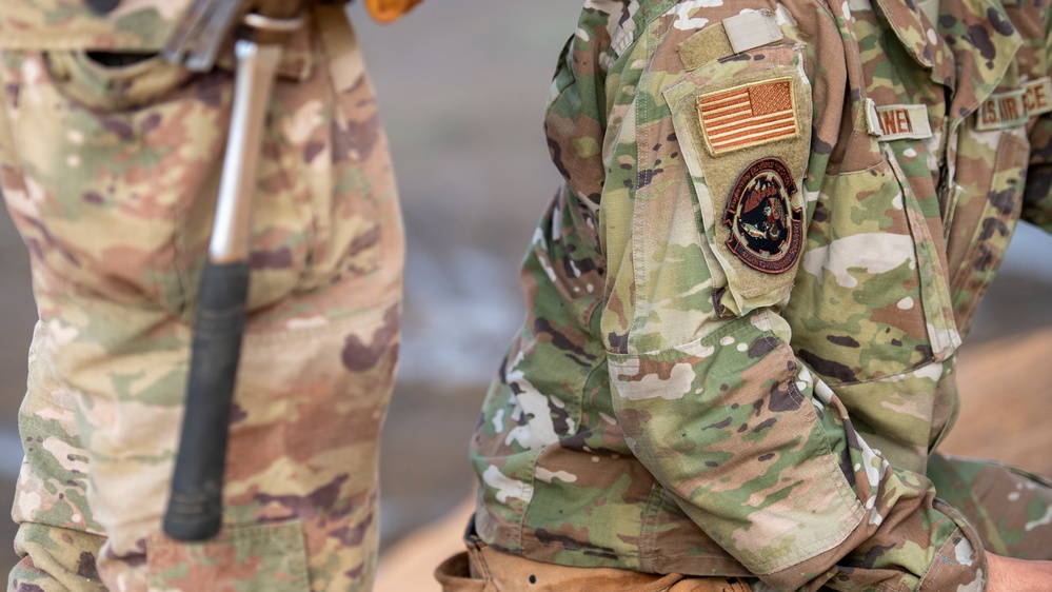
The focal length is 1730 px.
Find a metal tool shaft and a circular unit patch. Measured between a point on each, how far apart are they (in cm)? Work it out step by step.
Metal tool shaft: at (223, 309), depth ≈ 102.8 cm
Circular unit patch: at (765, 217), depth ≈ 130.7 cm
Gap across the image ≈ 36.5 cm
Depth gap = 130.7 − 102.8 = 27.9 cm
Total distance = √(gap across the image² + depth gap²) = √(36.5² + 27.9²) = 45.9 cm
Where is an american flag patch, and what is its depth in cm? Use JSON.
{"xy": [748, 116], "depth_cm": 128.4}
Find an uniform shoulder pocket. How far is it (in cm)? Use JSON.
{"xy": [748, 166], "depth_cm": 128.9}
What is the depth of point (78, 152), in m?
1.057
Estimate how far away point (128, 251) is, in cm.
106.7
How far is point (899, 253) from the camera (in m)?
1.375
